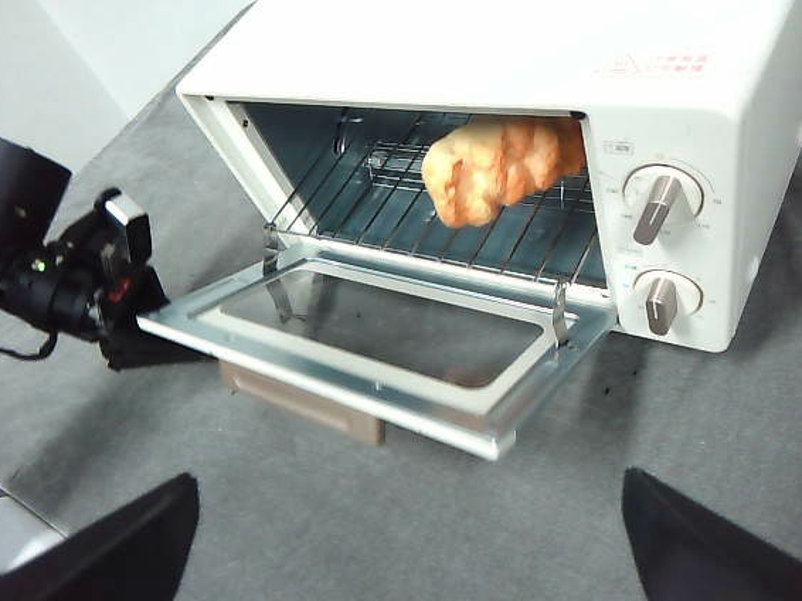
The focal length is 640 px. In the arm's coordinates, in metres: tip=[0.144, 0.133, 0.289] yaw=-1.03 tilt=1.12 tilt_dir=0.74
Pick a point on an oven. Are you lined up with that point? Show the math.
Oven: at (512, 43)
Spot straight below the gripper: below the picture
Offset right in the picture ≈ 0.032 m
Offset up in the picture ≈ 0.272 m
Picture right, in the arm's axes = (cos(yaw), sin(yaw)) = (cos(-1.03), sin(-1.03)) = (0.515, -0.857)
Picture up, in the arm's axes = (-sin(yaw), cos(yaw)) = (0.857, 0.515)
Move = offset right × picture right + offset up × picture up = 0.032 × (0.515, -0.857) + 0.272 × (0.857, 0.515) = (0.250, 0.113) m
New position = tip + move = (0.144, 0.133) + (0.250, 0.113) = (0.394, 0.246) m
Length of the move = √(0.250² + 0.113²) = 0.274 m
Lined up (within 0.02 m)? 0.274 ≥ 0.02, so no
